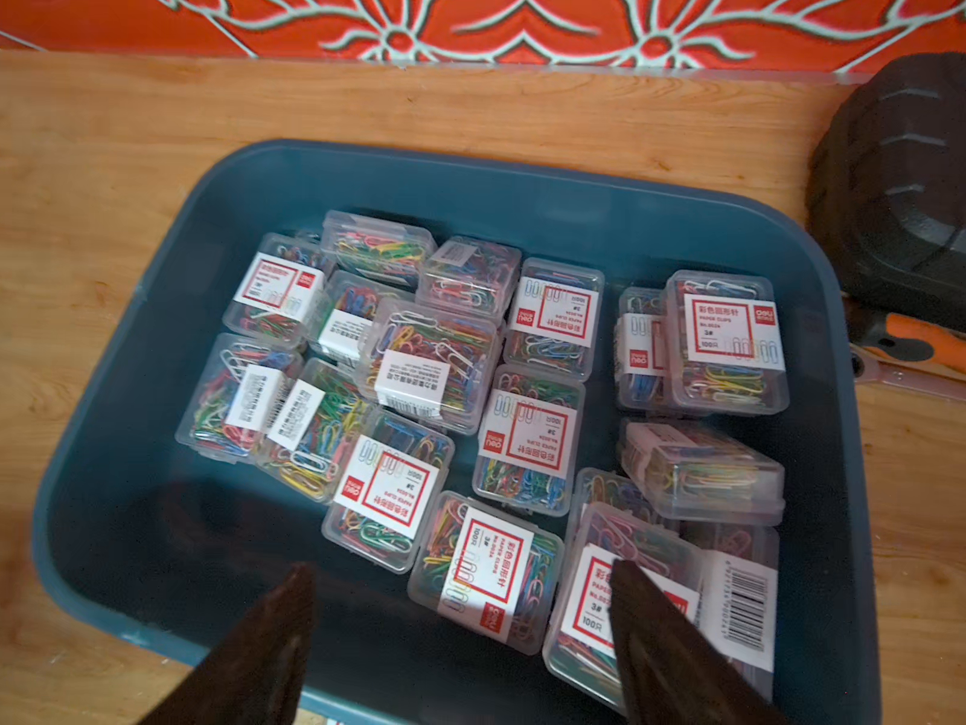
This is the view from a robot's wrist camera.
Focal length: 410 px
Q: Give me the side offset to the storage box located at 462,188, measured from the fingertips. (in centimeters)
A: left: 0.4
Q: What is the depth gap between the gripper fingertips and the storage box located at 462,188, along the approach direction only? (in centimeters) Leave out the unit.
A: 20.5
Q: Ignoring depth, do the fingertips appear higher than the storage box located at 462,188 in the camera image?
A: no
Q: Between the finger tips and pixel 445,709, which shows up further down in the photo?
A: pixel 445,709
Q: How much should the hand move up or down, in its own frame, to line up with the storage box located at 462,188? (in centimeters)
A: up: 6.2
